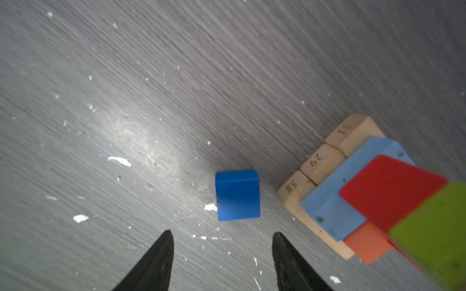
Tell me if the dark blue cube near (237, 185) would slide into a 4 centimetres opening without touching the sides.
Yes
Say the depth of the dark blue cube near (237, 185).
About 105 millimetres
